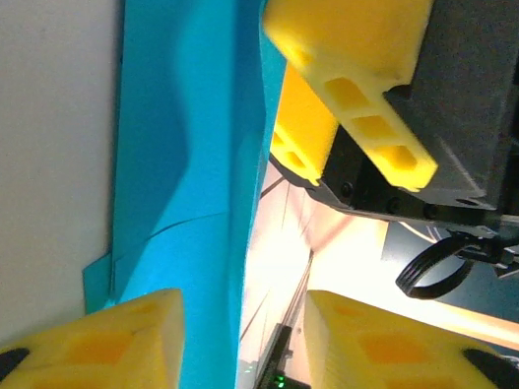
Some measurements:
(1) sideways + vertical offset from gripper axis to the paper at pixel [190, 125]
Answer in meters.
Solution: Left: 0.013 meters, up: 0.037 meters.
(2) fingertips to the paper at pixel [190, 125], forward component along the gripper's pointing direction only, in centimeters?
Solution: Approximately 2.5 centimeters.
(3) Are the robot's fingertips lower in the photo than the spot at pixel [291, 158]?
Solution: Yes.
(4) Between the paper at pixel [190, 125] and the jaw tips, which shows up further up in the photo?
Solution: The paper at pixel [190, 125].
